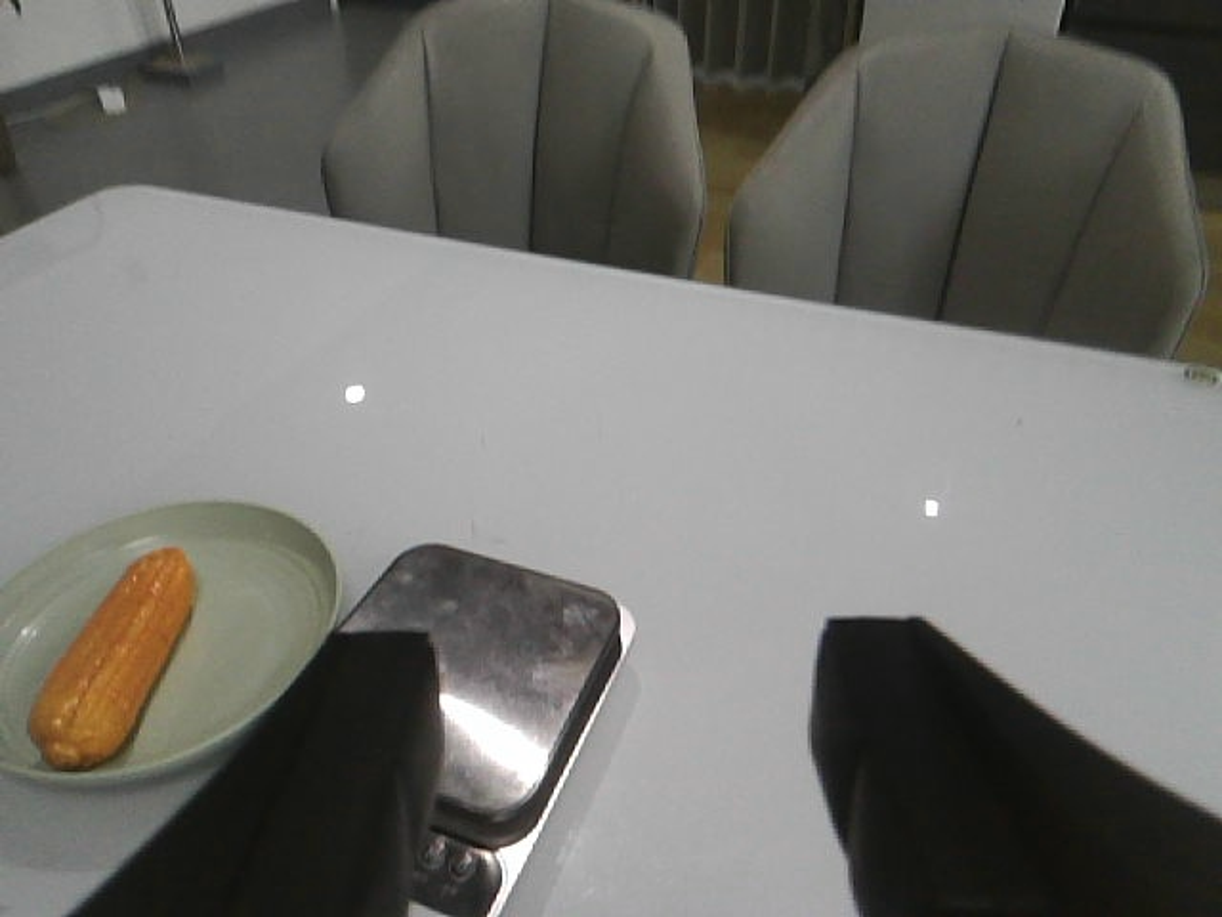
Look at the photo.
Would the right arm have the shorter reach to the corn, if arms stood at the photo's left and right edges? no
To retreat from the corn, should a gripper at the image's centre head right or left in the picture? right
